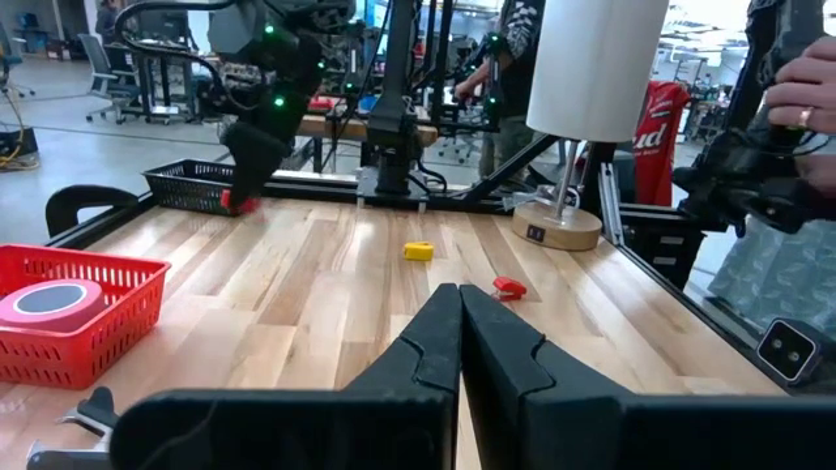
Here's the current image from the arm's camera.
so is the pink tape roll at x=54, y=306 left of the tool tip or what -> Yes.
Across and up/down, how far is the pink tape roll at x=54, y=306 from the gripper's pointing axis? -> Move the gripper 11.2 in left and 3.9 in down.
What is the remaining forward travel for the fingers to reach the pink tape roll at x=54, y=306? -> 7.0 in from the fingertips.
